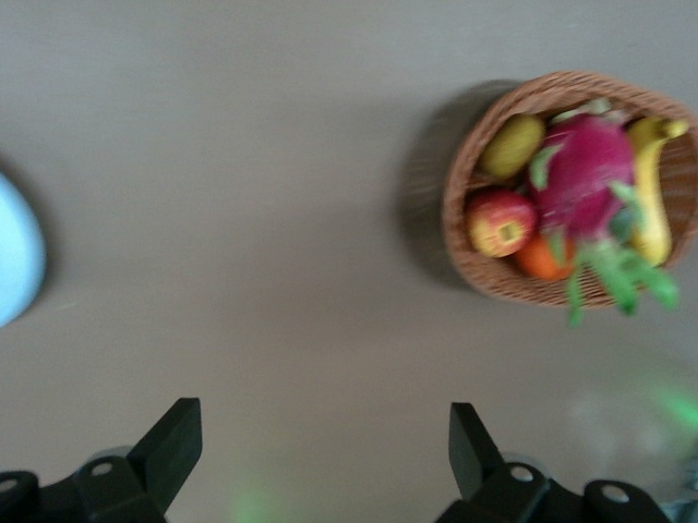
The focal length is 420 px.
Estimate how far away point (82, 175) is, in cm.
38.9
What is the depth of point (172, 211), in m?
0.42
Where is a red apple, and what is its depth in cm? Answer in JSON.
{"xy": [500, 217], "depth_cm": 42.7}
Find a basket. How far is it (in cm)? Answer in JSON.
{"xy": [553, 93], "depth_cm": 40.8}
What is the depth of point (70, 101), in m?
0.36
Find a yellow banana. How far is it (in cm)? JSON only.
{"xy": [650, 239], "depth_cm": 49.8}
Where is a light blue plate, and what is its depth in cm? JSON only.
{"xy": [23, 251], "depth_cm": 38.3}
